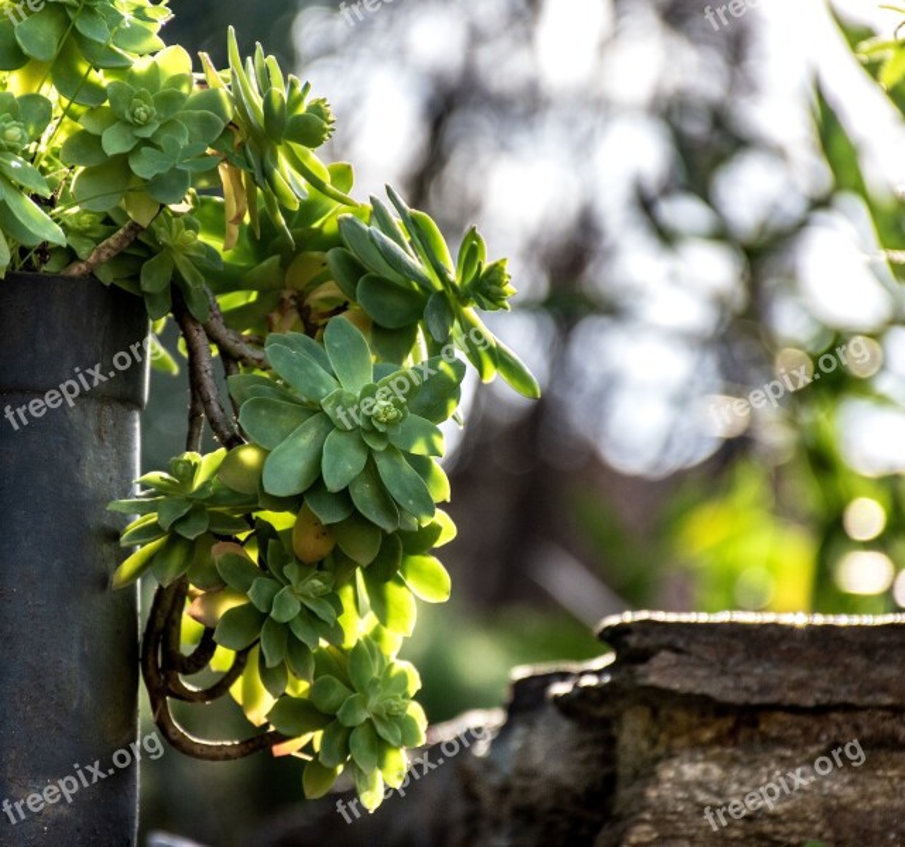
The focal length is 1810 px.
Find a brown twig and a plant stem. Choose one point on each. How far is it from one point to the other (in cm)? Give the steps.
Brown twig: pixel (164, 705), depth ~ 80.5 cm
Plant stem: pixel (205, 376), depth ~ 78.8 cm
Gap across the image ~ 14.8 cm
Depth gap = 80.5 - 78.8 = 1.7 cm
Straight-line distance = sqrt(gap across the image**2 + depth gap**2) = sqrt(14.8**2 + 1.7**2) = 14.9 cm
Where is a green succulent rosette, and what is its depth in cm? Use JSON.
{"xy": [352, 425], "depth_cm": 71.8}
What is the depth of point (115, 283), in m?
0.79
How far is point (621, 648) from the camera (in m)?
0.90
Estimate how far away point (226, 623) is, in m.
0.75
